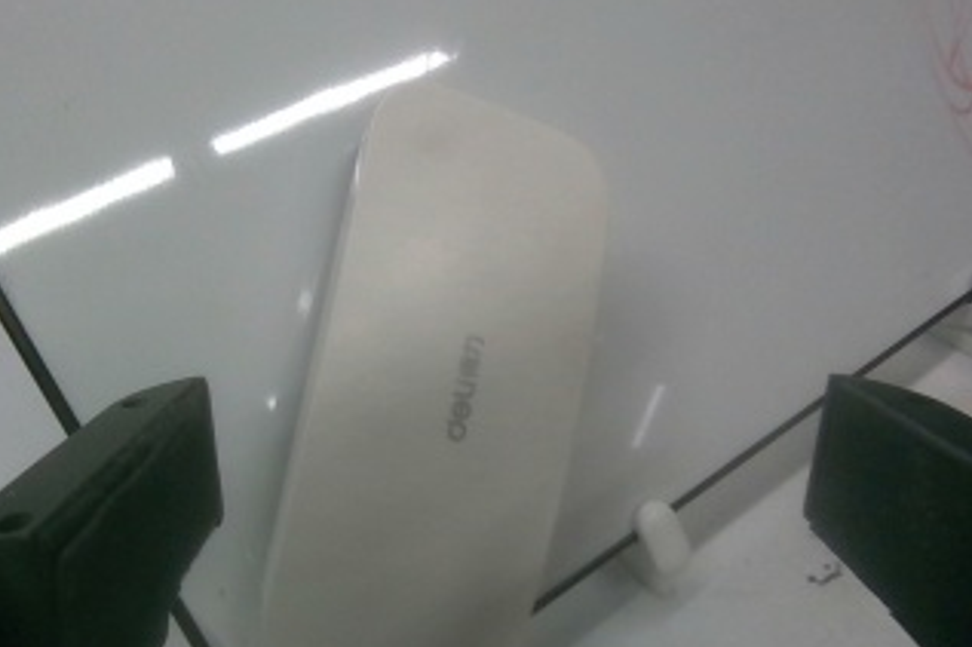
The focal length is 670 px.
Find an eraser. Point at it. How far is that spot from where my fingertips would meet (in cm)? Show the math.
Where the fingertips would meet: at (504, 406), depth ≈ 11.4 cm
Eraser: at (443, 397), depth ≈ 14.1 cm
Ahead = object depth − fingertip depth = 14.1 − 11.4 = 2.7 cm
Right of the fingertips ≈ -1.1 cm
Down from the fingertips ≈ 0.0 cm
Total distance = √(ahead² + right² + down²) = √(2.7² + (-1.1)² + 0.0²) = 2.9 cm
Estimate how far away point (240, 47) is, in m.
0.15
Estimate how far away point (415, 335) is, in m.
0.14
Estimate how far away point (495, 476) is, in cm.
14.6
